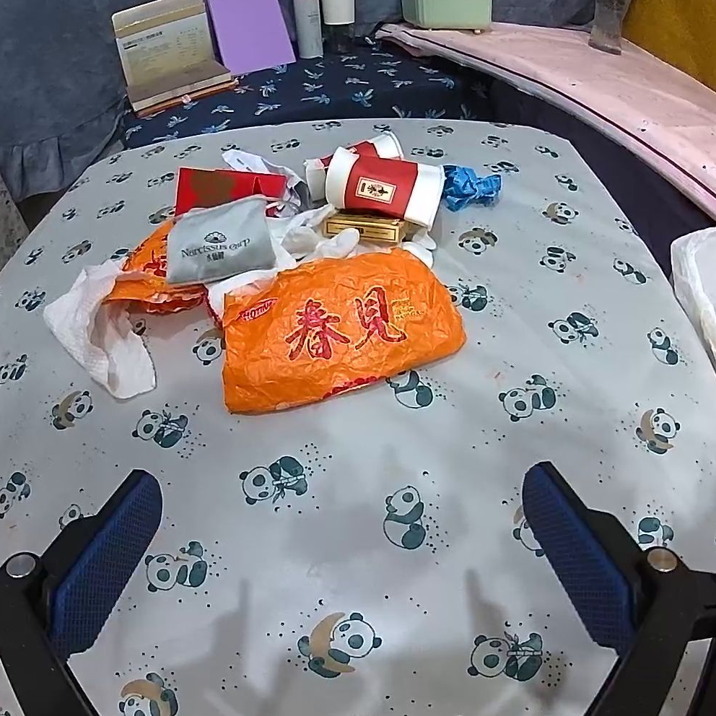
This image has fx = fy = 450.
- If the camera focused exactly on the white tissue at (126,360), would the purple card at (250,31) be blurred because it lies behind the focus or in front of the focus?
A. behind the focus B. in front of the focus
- A
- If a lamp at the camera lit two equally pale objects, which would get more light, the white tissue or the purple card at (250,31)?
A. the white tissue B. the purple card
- A
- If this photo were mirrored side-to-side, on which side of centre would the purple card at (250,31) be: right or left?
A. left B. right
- B
